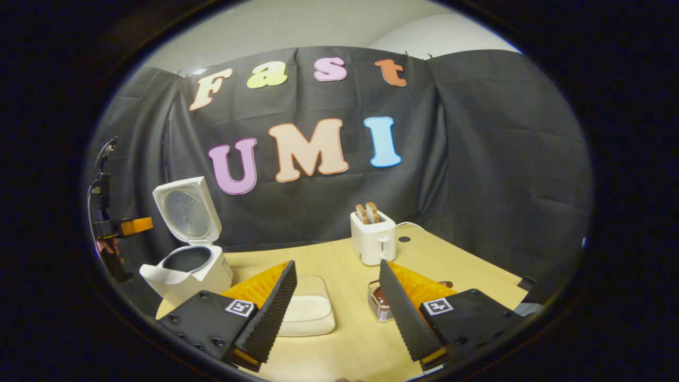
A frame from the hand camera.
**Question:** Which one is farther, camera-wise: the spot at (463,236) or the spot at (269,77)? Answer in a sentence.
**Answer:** Comparing the spot at (269,77) and the spot at (463,236), the more distant object is the spot at (463,236).

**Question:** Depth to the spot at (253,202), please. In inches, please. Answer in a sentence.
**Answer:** The photo places the spot at (253,202) at a depth of 32.5 inches.

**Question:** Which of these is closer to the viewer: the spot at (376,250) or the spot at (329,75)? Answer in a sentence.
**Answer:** In the comparison between the spot at (376,250) and the spot at (329,75), the closer to the camera is the spot at (376,250).

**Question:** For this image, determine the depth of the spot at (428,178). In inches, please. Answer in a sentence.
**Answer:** The spot at (428,178) has a depth from the camera of 34.8 inches.

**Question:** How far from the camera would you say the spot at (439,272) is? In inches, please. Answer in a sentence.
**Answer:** The depth of the spot at (439,272) is 17.8 inches.

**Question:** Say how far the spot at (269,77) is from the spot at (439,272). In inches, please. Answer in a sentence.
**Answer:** The spot at (439,272) lies at a distance from the spot at (269,77) of about 50.8 inches.

